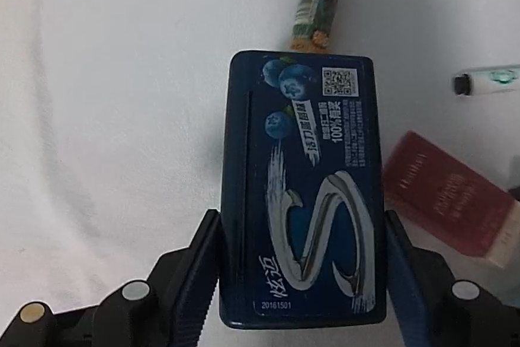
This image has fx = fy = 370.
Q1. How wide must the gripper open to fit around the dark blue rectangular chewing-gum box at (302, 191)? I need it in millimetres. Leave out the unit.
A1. 49

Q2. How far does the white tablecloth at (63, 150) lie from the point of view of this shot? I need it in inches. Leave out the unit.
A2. 7

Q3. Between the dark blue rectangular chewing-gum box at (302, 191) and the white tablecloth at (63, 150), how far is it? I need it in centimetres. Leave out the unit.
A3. 15

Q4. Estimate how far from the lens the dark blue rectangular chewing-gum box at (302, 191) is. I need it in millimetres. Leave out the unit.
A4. 106

